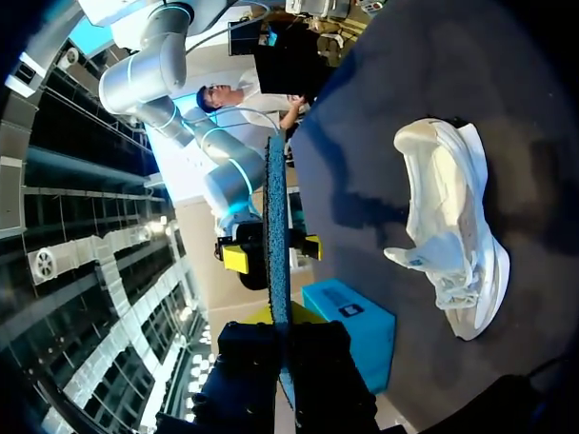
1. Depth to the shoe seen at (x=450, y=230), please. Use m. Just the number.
0.125
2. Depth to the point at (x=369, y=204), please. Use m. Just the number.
0.456
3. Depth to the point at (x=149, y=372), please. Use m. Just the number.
2.703
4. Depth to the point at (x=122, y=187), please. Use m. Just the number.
3.952
